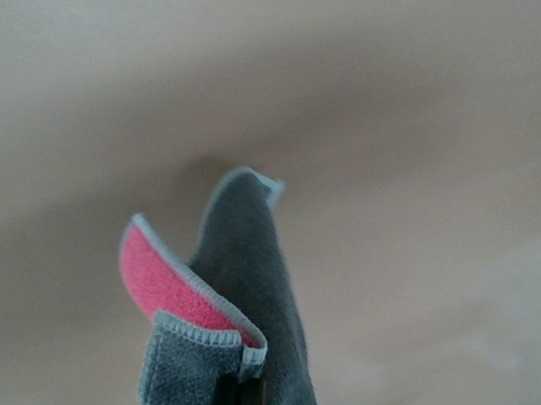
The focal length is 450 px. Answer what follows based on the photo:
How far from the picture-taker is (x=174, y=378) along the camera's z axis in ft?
0.492

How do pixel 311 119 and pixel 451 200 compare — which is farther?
pixel 451 200

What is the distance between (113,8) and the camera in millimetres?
400

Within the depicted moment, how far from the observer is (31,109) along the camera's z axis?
1.348ft

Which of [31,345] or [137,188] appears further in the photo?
[31,345]

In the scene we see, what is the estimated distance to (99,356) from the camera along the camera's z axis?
0.530 meters

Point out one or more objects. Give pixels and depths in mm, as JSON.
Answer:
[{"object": "cloth", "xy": [241, 265], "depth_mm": 226}]

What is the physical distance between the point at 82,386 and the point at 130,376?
5.9 cm

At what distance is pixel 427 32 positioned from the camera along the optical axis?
480mm

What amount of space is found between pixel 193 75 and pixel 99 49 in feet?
0.284

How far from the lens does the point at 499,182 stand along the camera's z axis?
587 mm

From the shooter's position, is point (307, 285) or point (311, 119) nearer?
point (311, 119)

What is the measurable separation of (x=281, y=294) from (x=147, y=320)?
0.360 meters

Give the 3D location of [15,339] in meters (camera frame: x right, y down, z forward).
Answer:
(-0.291, 0.156, 0.492)

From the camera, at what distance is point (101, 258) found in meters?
0.484

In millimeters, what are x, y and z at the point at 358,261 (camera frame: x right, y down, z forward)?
(116, 77, 580)

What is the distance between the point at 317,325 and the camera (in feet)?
1.980

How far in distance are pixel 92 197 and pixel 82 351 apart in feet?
0.658
